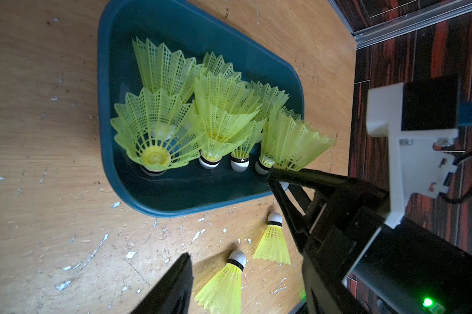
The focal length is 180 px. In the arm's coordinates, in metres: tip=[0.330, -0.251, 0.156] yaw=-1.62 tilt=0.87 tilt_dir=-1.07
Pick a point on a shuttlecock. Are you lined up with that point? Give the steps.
Shuttlecock: pixel (273, 249)
Spot straight below the gripper: (178, 220)
Offset right in the picture ≈ 0.169 m
Offset up in the picture ≈ -0.098 m
Picture right, in the arm's axes = (cos(yaw), sin(yaw)) = (cos(-1.62), sin(-1.62)) = (-0.049, -0.999)
Picture up, in the arm's axes = (-sin(yaw), cos(yaw)) = (0.999, -0.049)
Move = offset right × picture right + offset up × picture up = 0.169 × (-0.049, -0.999) + (-0.098) × (0.999, -0.049) = (-0.106, -0.164) m
New position = tip + move = (0.330, -0.251) + (-0.106, -0.164) = (0.224, -0.415) m
Length of the move = √((-0.106)² + (-0.164)²) = 0.195 m
Lined up (within 0.02 m)? 0.195 ≥ 0.02, so no
